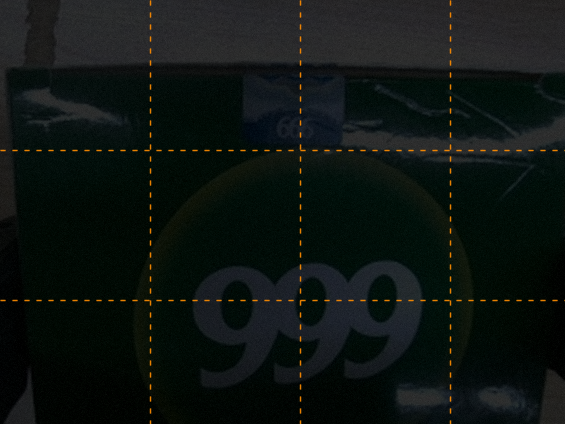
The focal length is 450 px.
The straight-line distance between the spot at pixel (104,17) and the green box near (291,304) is 108 mm.
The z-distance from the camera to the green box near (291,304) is 63 mm.
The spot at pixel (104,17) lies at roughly 127 mm from the camera.
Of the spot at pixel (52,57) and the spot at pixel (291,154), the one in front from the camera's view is the spot at pixel (291,154).
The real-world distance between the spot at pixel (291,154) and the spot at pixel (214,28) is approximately 90 mm.
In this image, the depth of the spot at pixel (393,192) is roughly 63 mm.
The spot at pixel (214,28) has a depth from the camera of 134 mm.
